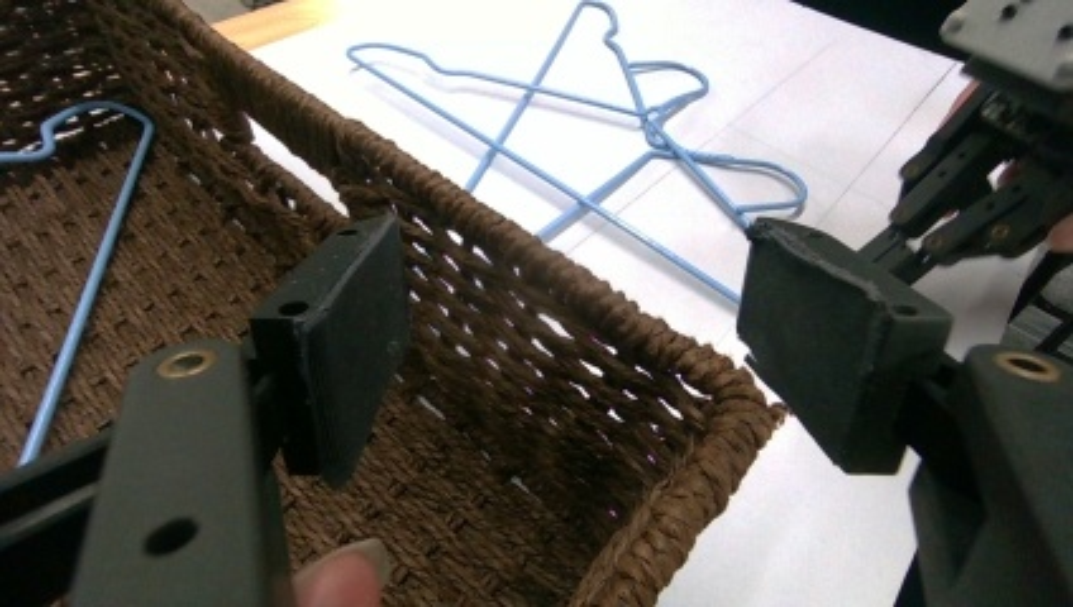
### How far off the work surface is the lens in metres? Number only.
0.22

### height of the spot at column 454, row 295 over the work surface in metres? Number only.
0.08

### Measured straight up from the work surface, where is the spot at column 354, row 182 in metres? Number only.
0.09

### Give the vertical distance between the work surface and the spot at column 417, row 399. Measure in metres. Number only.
0.00

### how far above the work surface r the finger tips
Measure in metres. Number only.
0.14

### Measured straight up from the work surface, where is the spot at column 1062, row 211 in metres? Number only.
0.09

